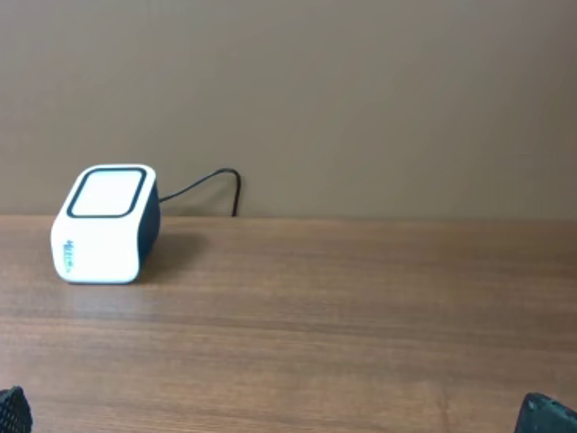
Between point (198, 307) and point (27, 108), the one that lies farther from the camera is point (27, 108).
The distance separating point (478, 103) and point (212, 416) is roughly forty-three centimetres.
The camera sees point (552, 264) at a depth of fifty-one centimetres.
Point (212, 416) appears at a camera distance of thirty-four centimetres.
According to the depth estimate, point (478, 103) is fifty-six centimetres from the camera.
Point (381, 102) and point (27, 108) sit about forty-three centimetres from each other.
